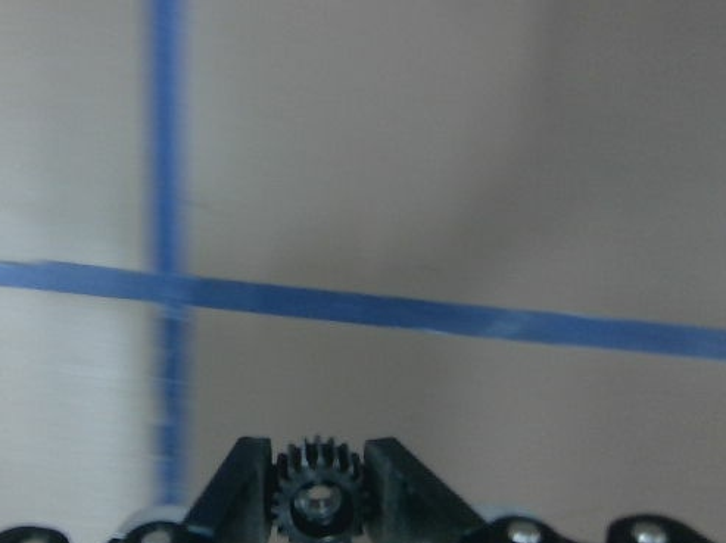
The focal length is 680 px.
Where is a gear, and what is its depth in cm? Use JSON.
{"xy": [320, 502], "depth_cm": 13.0}
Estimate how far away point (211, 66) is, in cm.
20.0
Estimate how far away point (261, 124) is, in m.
0.20
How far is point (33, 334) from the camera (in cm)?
22.3
